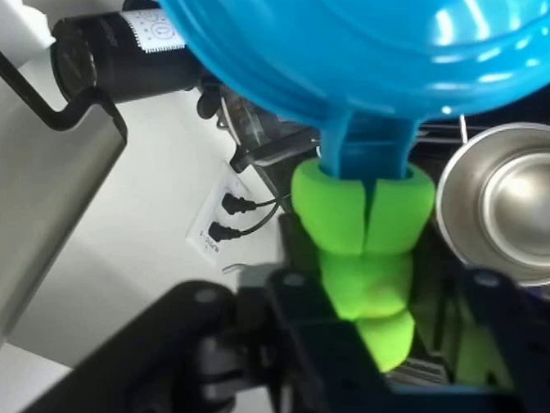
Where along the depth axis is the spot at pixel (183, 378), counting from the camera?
11.1 centimetres
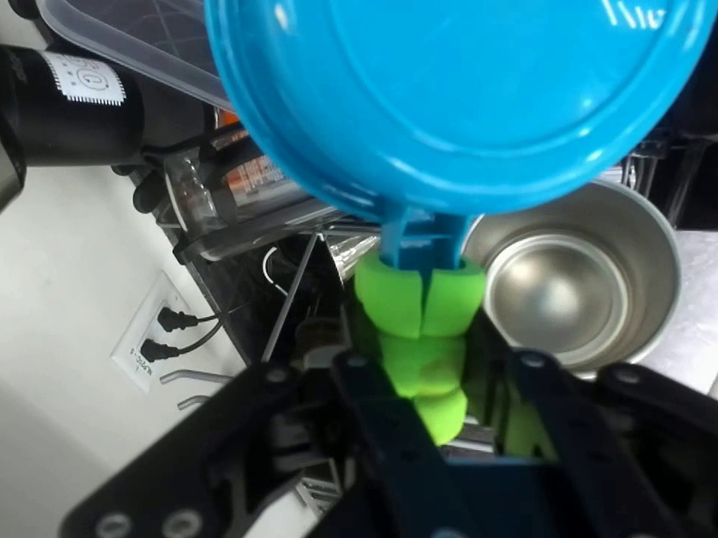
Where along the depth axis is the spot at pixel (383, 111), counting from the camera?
10.9 centimetres
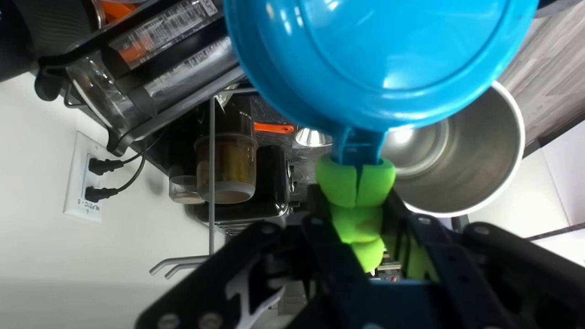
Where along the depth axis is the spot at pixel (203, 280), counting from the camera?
9.3 centimetres
